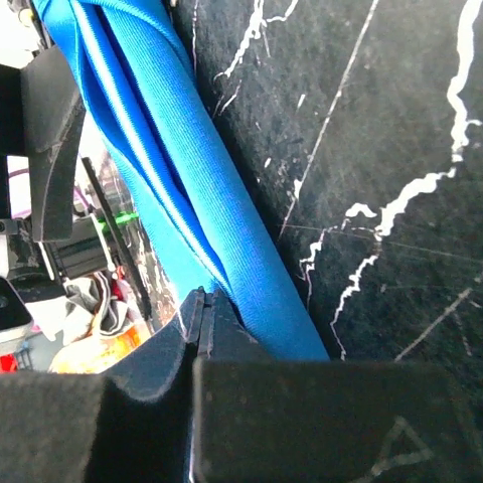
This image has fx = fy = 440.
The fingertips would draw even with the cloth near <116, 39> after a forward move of 0.044 m.
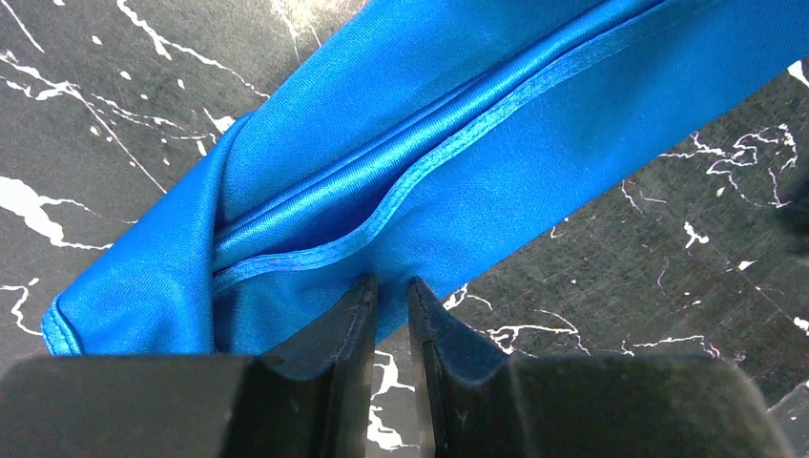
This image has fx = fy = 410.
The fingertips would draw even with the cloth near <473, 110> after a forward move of 0.022 m.
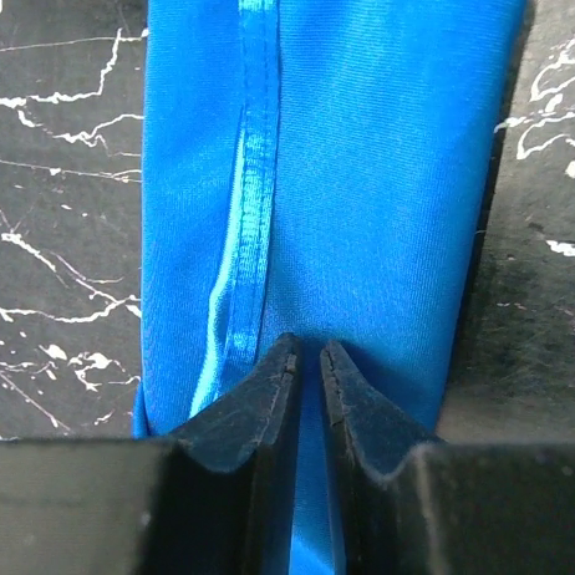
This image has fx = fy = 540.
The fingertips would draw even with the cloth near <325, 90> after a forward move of 0.037 m.
